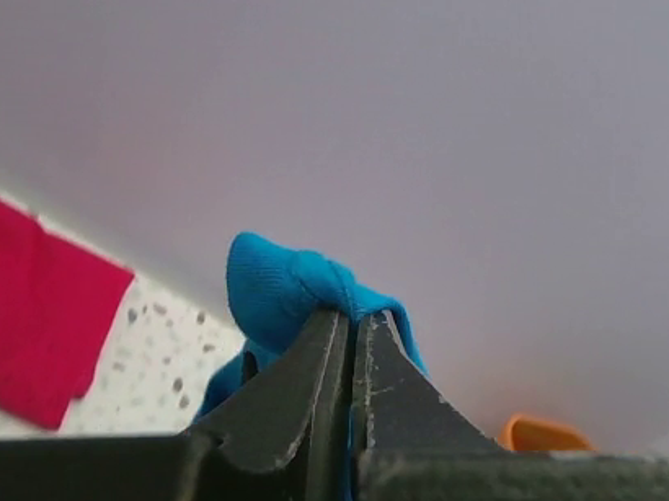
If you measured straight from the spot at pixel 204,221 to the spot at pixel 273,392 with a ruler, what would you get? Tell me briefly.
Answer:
Somewhere around 0.771 m.
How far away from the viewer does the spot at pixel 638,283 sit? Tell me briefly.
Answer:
Maybe 0.875 m.
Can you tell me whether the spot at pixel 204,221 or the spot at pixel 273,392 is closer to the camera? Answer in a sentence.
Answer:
The spot at pixel 273,392 is in front.
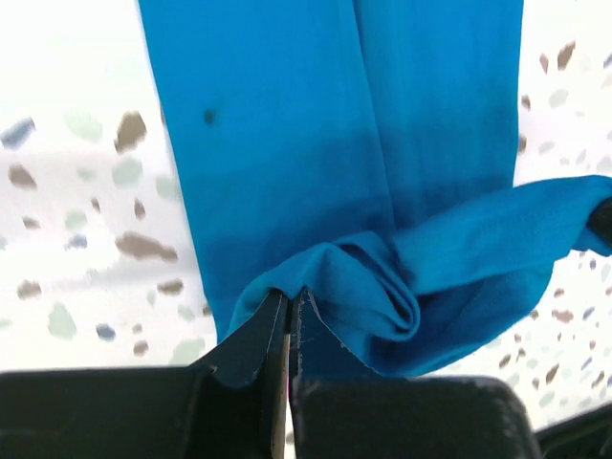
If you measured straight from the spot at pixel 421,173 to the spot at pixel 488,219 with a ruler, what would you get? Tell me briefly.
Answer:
Somewhere around 0.086 m.
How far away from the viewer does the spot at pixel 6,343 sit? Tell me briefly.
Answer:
Maybe 0.186 m.
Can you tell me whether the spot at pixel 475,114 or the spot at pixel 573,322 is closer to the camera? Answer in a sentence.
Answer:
The spot at pixel 475,114 is in front.
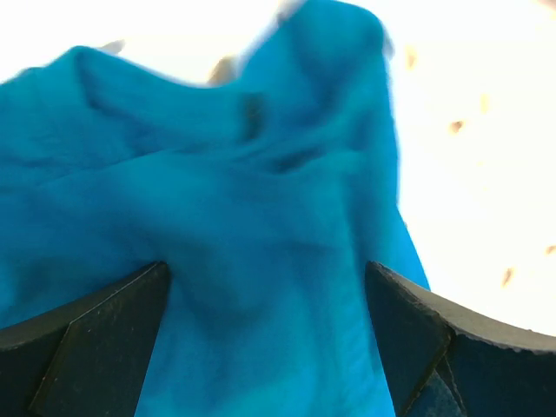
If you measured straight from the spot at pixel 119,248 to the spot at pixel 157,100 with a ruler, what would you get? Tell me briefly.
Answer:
Somewhere around 0.059 m.
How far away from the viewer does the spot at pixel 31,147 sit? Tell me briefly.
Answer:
Maybe 0.115 m.
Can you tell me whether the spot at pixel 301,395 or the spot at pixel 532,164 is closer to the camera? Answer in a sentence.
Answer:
The spot at pixel 301,395 is in front.
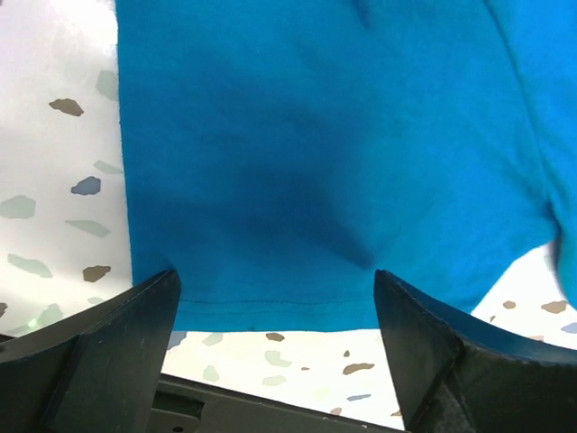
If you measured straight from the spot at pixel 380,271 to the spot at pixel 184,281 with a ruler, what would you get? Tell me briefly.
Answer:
Somewhere around 0.084 m.
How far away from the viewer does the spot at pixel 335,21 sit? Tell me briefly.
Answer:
Maybe 0.106 m.
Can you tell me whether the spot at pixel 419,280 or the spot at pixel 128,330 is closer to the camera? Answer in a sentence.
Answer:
The spot at pixel 128,330 is in front.
